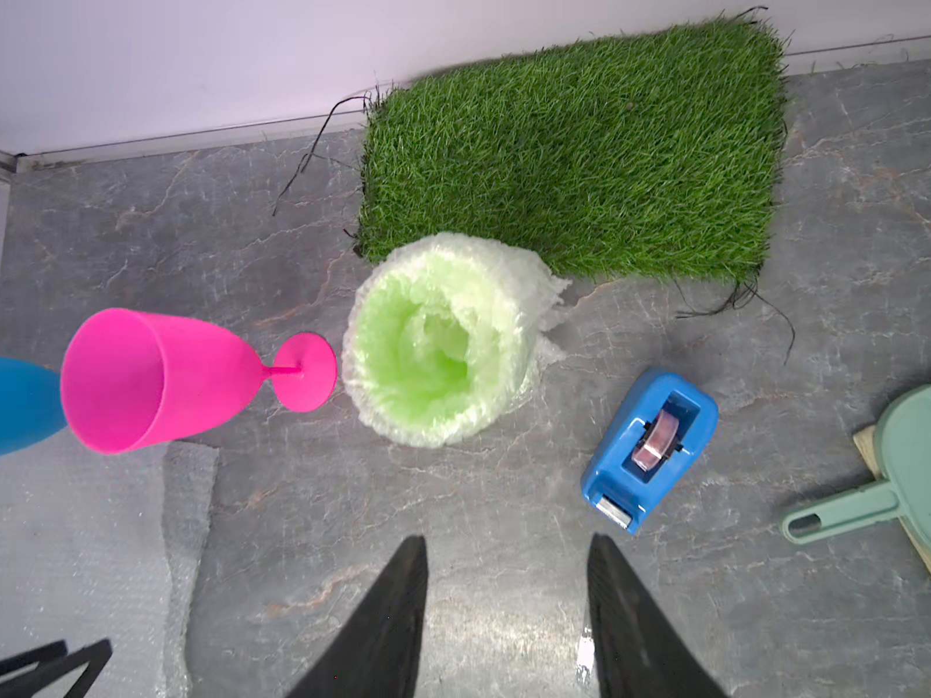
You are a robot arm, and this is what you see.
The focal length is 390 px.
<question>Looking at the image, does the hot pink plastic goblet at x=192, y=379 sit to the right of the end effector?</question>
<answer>No</answer>
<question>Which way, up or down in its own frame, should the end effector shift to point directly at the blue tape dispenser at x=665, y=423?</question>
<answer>To aim directly at the blue tape dispenser at x=665, y=423, the end effector must shift, in its own frame, down.</answer>
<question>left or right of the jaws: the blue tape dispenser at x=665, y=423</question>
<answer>In this image, the blue tape dispenser at x=665, y=423 sits on the gripper's right.</answer>
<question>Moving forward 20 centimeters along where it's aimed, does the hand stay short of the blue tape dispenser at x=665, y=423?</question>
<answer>No</answer>
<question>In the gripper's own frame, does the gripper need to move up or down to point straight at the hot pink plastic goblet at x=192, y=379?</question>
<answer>In gripper coordinates, pointing straight at the hot pink plastic goblet at x=192, y=379 requires the gripper to move down.</answer>
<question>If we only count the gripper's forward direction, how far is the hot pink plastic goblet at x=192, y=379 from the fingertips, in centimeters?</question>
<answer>The along-axis distance from the fingertips to the hot pink plastic goblet at x=192, y=379 works out to 14.8 centimeters.</answer>
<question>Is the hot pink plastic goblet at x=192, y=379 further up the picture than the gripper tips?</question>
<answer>Yes.</answer>
